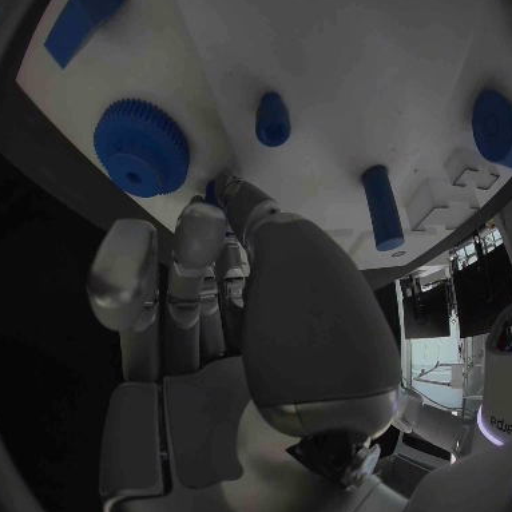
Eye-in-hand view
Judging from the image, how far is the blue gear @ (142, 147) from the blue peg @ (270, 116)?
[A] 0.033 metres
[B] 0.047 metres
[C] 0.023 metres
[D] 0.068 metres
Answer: D
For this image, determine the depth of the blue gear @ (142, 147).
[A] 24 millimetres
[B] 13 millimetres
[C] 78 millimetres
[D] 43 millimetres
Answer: C
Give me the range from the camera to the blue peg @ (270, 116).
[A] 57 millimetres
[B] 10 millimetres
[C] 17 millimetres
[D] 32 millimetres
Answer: A
